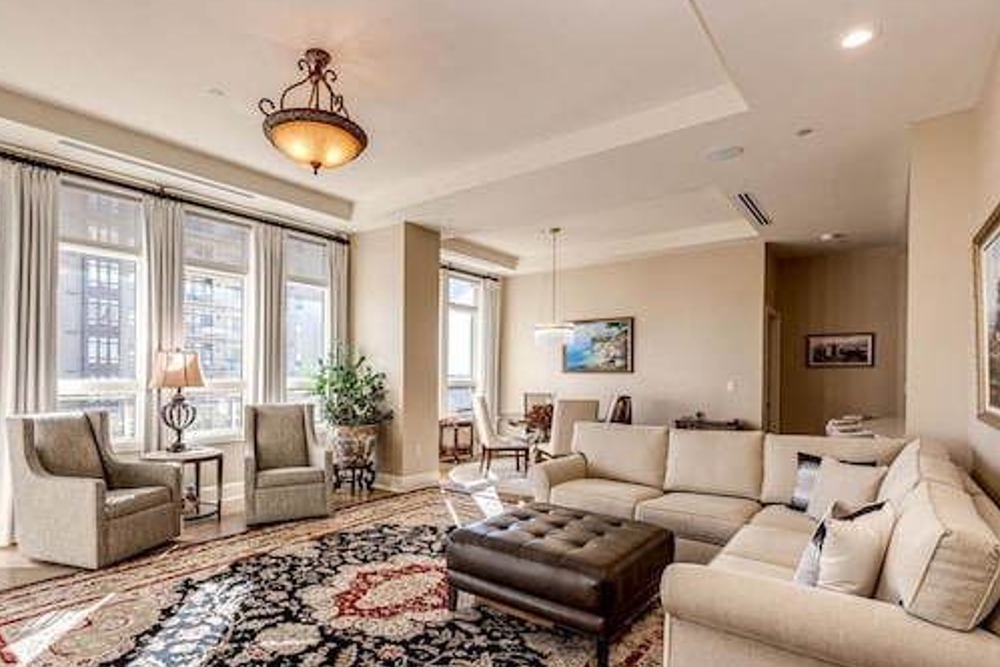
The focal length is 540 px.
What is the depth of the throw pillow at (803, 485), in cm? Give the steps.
Endpoints: (810, 454), (800, 511)
Actual span ≈ 36.0 cm
Span in pixels = √((810 − 800)² + (511 − 454)²) = 58 px
Distance from the camera = focal length × actual span ÷ span in pixels = 540 × 36.0 ÷ 58 = 335.2 cm
